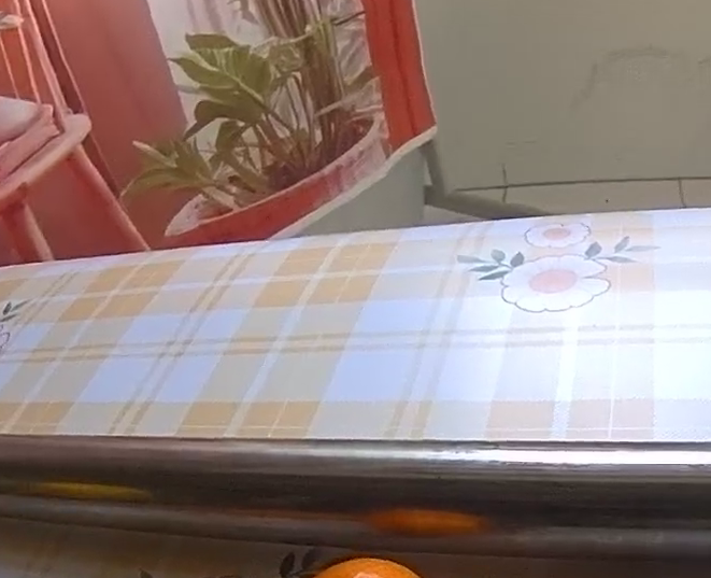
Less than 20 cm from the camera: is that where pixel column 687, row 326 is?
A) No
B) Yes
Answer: A
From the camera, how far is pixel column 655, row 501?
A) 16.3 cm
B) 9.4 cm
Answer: A
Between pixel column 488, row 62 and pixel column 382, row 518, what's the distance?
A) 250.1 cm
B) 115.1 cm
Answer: B
